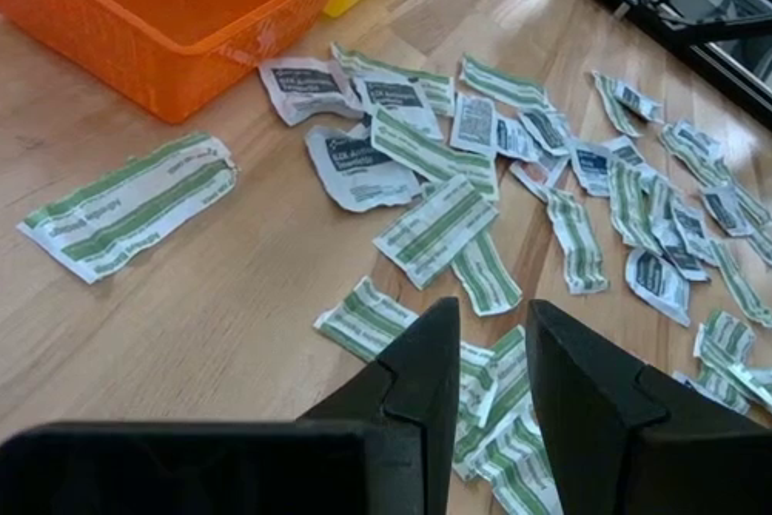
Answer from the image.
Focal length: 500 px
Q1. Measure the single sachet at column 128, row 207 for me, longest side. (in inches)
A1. 3.2 inches.

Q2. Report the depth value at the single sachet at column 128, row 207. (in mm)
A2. 203 millimeters.

